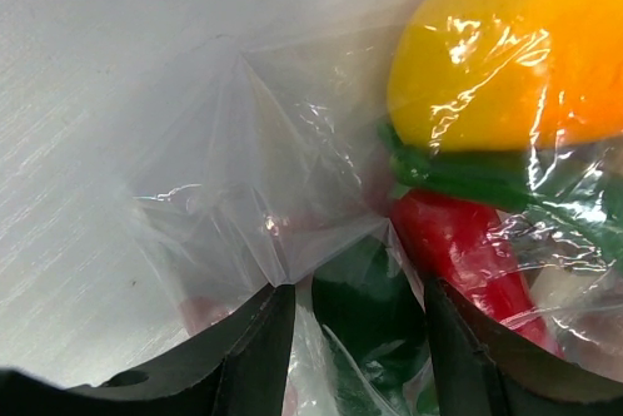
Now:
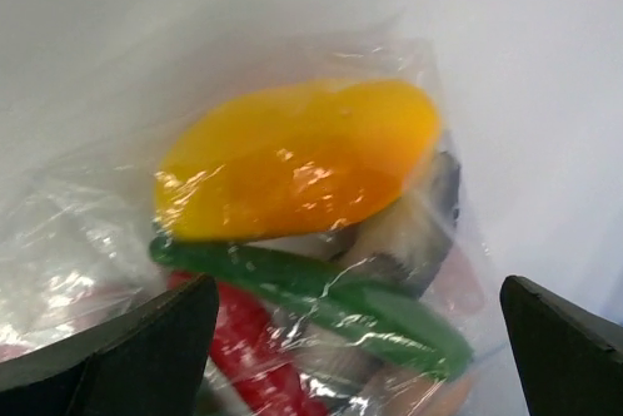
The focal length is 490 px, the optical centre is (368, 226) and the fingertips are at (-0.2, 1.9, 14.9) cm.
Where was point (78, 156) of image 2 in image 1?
[279, 34]
